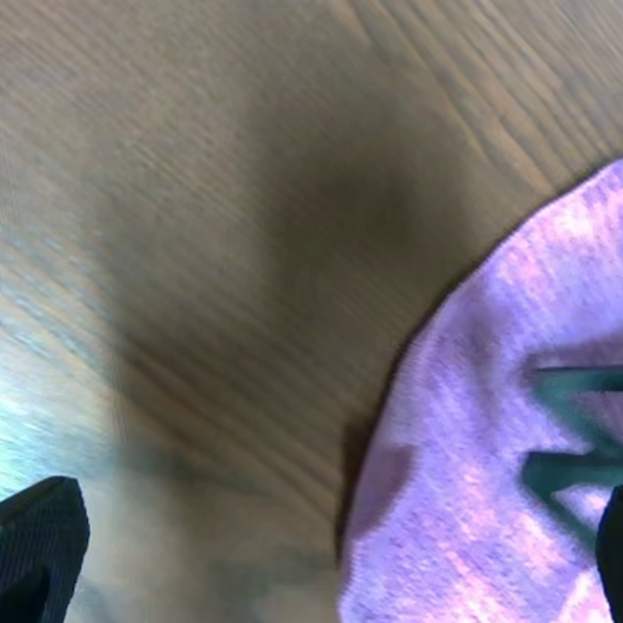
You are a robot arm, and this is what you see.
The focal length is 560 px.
Prompt: What's the left-right separation from the fingertips to the purple cloth at pixel (613, 286)?
Response: right 5.7 in

Prompt: How far must I push the gripper forward so the fingertips line up with the purple cloth at pixel (613, 286)?
Response: approximately 7.9 in

